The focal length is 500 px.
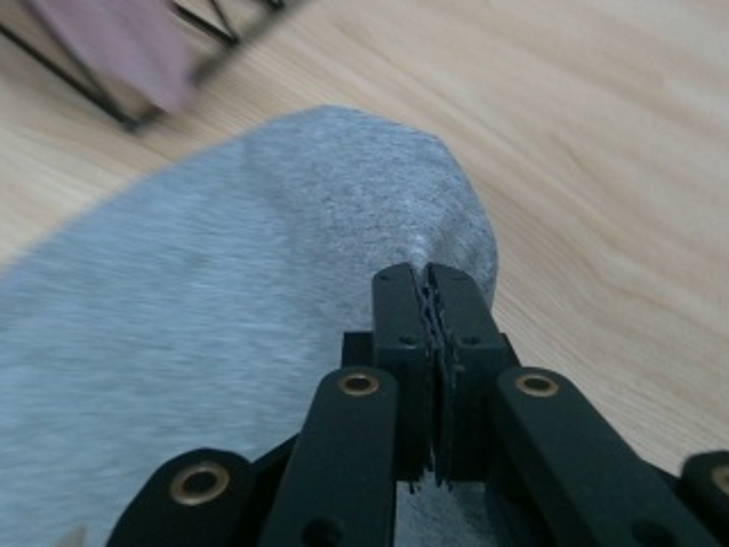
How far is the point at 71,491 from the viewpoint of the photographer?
4.92 inches

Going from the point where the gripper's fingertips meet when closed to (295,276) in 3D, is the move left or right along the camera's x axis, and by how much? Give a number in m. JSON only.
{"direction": "left", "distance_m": 0.034}

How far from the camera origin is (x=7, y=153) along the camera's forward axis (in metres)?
0.21

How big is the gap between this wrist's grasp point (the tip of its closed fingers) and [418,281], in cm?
1.2

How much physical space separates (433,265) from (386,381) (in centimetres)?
5.6

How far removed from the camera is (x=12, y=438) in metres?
0.13

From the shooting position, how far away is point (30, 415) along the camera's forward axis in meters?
0.14

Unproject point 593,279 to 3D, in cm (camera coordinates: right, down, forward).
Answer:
(8.4, 0.2, 17.9)

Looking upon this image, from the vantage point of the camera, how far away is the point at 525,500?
0.06 m

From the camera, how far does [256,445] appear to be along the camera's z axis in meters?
0.14

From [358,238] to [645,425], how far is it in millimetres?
110

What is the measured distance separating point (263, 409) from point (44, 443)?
57 mm

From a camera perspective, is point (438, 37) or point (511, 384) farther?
point (438, 37)

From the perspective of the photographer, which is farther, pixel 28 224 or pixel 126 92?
pixel 126 92

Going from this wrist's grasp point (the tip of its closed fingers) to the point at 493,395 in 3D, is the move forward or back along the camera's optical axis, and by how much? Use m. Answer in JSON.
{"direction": "back", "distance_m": 0.040}

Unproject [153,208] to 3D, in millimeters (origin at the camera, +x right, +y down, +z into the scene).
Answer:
(-75, -23, 177)

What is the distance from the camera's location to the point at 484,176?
199mm

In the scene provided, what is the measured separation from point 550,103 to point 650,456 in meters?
0.14

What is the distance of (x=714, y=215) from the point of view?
0.615 ft

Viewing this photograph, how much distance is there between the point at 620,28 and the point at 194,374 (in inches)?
9.48

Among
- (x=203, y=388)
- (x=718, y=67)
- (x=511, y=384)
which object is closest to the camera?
(x=511, y=384)

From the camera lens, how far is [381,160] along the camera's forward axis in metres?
0.17

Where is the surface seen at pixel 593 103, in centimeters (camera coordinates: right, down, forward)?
(10.0, -7.4, 21.2)

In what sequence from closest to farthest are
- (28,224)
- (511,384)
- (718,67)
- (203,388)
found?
(511,384) < (203,388) < (28,224) < (718,67)

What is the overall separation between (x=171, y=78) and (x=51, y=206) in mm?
71

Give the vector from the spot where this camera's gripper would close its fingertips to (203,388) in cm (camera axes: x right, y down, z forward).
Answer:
(-5.9, 2.8, 3.6)

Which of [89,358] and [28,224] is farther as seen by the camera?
[28,224]
